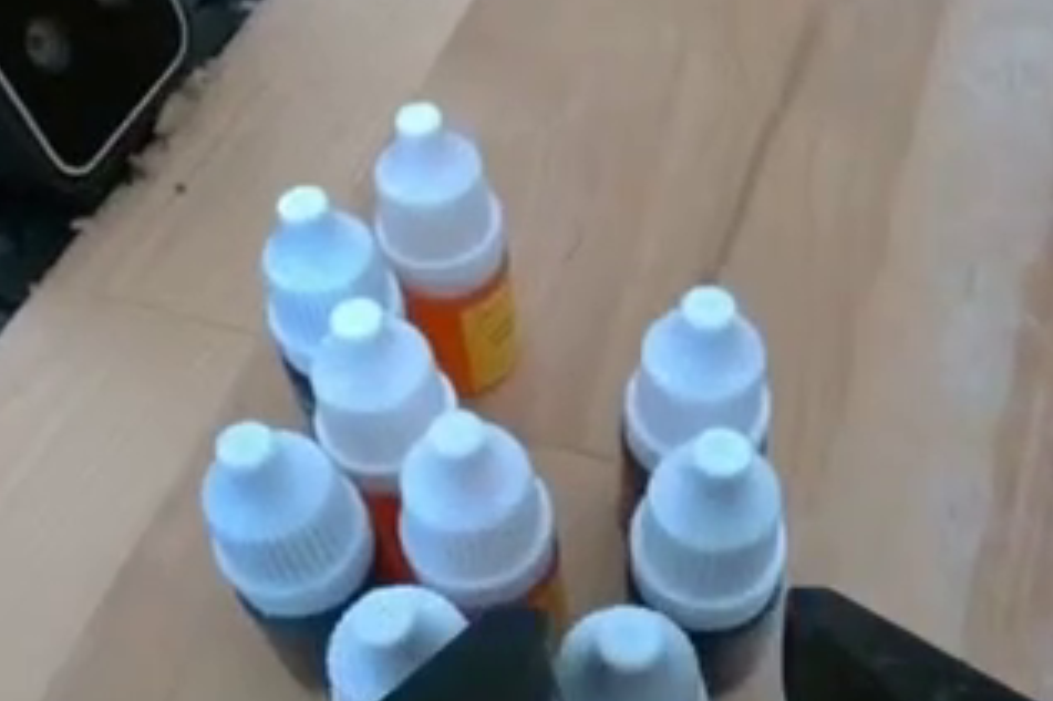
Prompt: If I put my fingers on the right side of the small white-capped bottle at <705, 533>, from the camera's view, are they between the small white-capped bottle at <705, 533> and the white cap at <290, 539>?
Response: no

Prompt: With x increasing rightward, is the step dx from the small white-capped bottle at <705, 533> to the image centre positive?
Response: no

